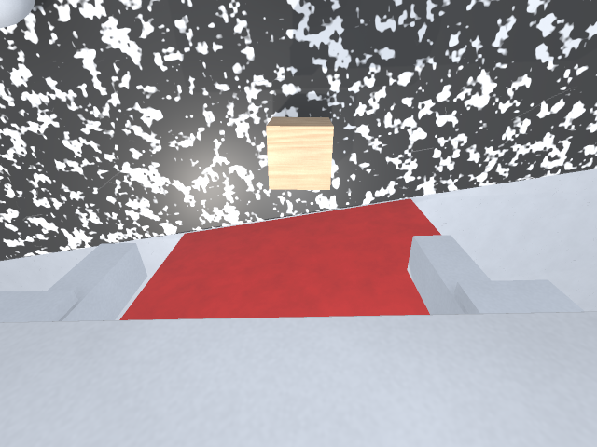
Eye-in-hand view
Checking: how far is the spot at pixel <277, 212> from my camera right now?

10.6 inches

The block at pixel <299, 153> and the spot at pixel <332, 259>: how much farther off is the second one?

21.0 inches

Is the spot at pixel <63, 231> nearer to the camera than the spot at pixel <531, 118>, or the other way round?

The spot at pixel <531, 118>

Checking: how far is the spot at pixel <215, 253> from my camera right now?

34.1 inches

Which one is more distant from the lens: the spot at pixel <181, 219> or the spot at pixel <340, 284>?

The spot at pixel <340, 284>

